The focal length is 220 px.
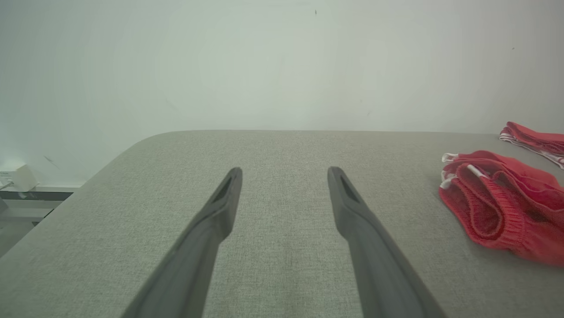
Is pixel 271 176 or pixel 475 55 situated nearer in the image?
pixel 271 176

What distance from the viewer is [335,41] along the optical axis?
0.55 meters

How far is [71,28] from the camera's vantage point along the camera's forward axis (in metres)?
0.50

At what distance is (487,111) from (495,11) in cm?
28.4

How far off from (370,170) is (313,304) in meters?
0.21

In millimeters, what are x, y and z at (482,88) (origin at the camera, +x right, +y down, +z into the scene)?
(597, -239, 610)

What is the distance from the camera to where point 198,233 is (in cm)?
7.1

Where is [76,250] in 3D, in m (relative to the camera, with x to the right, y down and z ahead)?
(-0.222, 0.088, 0.216)

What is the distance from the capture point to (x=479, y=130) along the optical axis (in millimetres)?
679

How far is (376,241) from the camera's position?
6.8 centimetres

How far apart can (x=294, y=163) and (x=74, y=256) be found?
0.951 ft

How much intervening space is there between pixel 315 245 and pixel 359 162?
18.0 centimetres

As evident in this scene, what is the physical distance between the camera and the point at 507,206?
0.633 ft

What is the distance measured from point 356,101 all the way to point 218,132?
406 millimetres

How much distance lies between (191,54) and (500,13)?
32.21 inches

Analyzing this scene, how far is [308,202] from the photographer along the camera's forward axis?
26.8cm

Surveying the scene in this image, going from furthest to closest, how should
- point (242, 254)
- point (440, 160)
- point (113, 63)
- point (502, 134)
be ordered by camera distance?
point (113, 63)
point (502, 134)
point (440, 160)
point (242, 254)

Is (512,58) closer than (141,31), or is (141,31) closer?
(141,31)

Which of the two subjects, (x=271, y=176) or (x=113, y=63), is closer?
(x=271, y=176)

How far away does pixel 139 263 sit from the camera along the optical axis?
204 mm

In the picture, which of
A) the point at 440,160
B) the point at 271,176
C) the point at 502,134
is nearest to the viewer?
the point at 271,176

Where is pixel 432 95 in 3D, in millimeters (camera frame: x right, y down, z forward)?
(443, -216, 620)

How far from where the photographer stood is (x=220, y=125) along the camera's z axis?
64.4 cm
